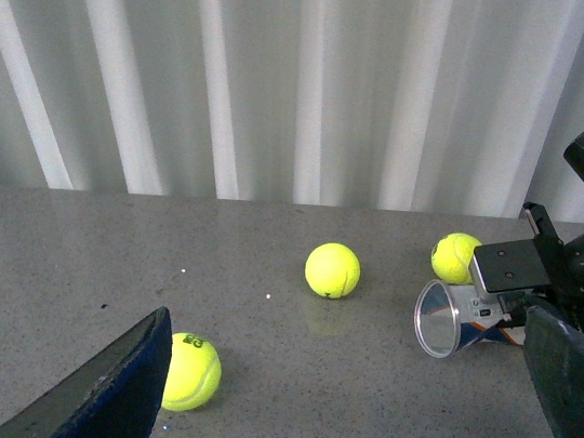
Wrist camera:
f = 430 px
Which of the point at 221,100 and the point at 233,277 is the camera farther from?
the point at 221,100
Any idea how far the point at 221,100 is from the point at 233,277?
approximately 276 mm
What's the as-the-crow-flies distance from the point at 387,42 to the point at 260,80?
approximately 196 mm
